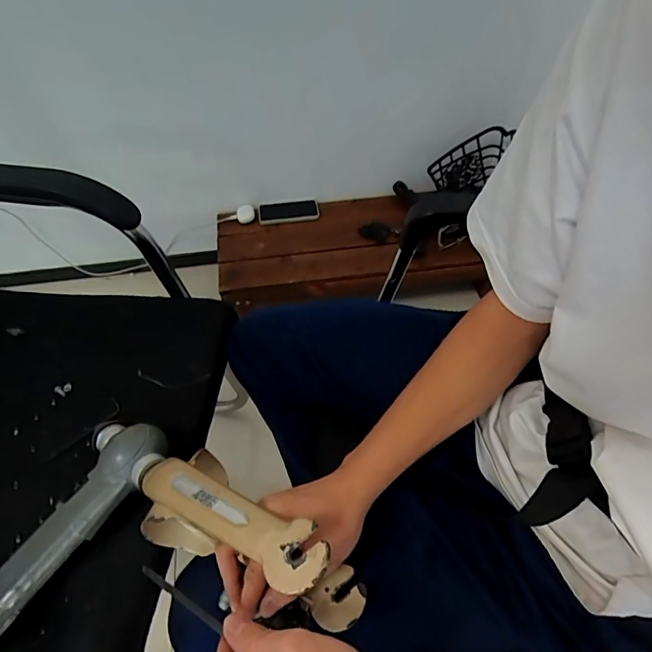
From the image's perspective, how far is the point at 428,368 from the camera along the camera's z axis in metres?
0.43

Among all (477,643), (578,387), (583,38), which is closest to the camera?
(583,38)

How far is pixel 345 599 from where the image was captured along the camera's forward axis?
0.36 metres

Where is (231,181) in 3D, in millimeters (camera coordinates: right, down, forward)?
(-239, -365, 1111)

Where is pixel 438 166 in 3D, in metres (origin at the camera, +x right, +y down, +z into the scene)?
(0.303, -0.428, 1.181)

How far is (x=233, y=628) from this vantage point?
0.28m

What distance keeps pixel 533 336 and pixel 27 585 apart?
0.53 m

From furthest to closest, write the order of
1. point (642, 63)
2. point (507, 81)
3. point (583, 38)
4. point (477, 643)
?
1. point (507, 81)
2. point (477, 643)
3. point (583, 38)
4. point (642, 63)

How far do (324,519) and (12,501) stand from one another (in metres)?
0.40

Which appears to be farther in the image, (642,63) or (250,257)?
(250,257)

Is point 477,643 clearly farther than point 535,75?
No

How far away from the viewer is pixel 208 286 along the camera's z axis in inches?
57.95

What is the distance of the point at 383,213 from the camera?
1.21m

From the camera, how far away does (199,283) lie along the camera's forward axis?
4.766 feet

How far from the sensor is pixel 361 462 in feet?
1.26

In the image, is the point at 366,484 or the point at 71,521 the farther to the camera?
the point at 71,521

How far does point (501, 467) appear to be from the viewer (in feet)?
1.37

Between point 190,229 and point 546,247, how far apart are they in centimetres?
105.0

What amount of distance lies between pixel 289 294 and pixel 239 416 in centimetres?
32.3

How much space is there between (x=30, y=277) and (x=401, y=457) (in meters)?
1.26

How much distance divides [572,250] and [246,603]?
350mm

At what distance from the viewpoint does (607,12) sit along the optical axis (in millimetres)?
240

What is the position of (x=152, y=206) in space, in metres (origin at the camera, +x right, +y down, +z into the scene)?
(-0.439, -0.302, 1.114)
